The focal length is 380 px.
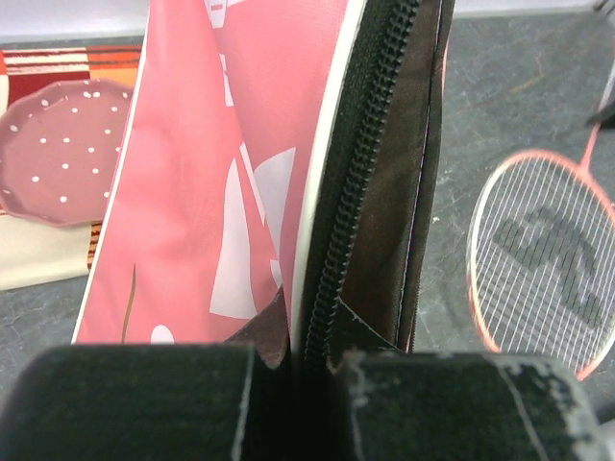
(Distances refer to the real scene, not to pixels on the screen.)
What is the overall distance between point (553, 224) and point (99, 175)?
0.554 metres

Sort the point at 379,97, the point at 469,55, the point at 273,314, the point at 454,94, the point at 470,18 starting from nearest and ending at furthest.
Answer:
the point at 379,97 < the point at 273,314 < the point at 454,94 < the point at 469,55 < the point at 470,18

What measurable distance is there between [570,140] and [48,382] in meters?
0.673

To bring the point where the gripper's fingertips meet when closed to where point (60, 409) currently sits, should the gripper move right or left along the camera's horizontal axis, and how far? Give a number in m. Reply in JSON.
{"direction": "left", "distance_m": 0.019}

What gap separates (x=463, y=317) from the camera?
0.416 meters

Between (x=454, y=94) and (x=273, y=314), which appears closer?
(x=273, y=314)

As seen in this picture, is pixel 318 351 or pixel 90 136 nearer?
pixel 318 351

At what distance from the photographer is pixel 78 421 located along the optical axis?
0.100ft

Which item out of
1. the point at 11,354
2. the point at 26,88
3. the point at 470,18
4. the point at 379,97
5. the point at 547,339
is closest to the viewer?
the point at 379,97

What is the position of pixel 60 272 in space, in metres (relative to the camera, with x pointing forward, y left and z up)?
(0.372, 0.252, -0.040)

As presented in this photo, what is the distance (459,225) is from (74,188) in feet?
1.459

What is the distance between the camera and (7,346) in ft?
1.130

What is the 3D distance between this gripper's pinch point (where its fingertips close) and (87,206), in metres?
0.343

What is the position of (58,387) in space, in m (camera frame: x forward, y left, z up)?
(0.032, 0.022, -0.013)

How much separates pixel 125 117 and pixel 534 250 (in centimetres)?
52.5

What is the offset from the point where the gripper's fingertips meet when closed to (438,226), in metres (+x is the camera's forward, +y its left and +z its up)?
(0.311, -0.155, 0.026)

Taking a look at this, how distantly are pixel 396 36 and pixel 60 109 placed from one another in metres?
0.497

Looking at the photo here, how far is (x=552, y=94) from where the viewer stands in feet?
1.924

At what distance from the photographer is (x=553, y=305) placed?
437mm

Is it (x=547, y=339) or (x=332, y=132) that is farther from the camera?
(x=547, y=339)

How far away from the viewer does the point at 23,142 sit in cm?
41.7

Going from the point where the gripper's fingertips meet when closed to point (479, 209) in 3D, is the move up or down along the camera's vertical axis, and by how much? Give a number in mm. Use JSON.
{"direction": "up", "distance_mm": 47}

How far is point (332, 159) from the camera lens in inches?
2.97

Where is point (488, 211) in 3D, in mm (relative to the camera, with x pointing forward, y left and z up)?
(479, -224, 26)

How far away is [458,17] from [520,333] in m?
0.522

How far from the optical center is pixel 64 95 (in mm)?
447

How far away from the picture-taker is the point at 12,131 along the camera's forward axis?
41.9 cm
